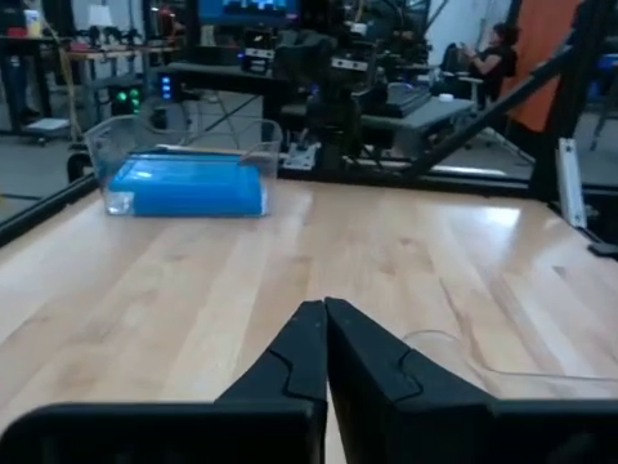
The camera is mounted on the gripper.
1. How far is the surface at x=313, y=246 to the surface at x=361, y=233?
Somewhere around 80 millimetres.
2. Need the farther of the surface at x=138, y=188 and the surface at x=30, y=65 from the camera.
The surface at x=30, y=65 is further.
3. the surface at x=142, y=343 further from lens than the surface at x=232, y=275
Nope
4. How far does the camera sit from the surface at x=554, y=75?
It's roughly 678 millimetres from the lens.
